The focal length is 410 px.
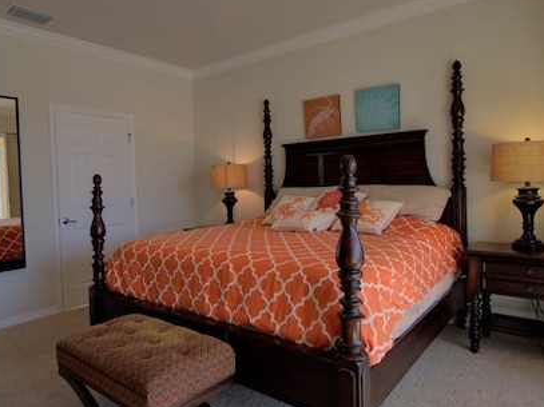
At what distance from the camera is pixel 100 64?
4.22 metres

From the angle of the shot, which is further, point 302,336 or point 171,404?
point 302,336

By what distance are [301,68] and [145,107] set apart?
186 centimetres

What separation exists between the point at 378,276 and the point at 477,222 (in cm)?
191

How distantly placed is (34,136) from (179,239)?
2.04 m

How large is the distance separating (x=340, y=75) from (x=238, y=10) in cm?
118

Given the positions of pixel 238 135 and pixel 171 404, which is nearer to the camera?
pixel 171 404

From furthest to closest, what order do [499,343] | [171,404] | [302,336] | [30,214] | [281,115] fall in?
[281,115] > [30,214] > [499,343] > [302,336] > [171,404]

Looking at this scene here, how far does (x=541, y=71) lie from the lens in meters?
3.13

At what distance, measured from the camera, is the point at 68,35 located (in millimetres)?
3789

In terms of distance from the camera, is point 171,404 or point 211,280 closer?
point 171,404

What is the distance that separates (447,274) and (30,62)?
3999mm

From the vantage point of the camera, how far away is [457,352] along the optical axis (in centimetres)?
291

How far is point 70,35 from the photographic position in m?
3.79

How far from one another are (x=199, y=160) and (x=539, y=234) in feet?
12.0

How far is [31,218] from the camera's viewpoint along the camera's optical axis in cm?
369

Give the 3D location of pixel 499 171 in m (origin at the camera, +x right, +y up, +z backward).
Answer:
(1.56, 0.22, -2.94)

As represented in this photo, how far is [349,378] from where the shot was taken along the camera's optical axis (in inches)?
65.3

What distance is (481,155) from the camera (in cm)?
338

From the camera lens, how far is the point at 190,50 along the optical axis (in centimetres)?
438

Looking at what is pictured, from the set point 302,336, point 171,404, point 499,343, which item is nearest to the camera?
point 171,404

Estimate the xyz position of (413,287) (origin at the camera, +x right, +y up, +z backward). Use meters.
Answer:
(0.74, -0.45, -2.21)

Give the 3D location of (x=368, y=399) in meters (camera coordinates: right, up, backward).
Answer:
(0.39, -0.81, -1.71)
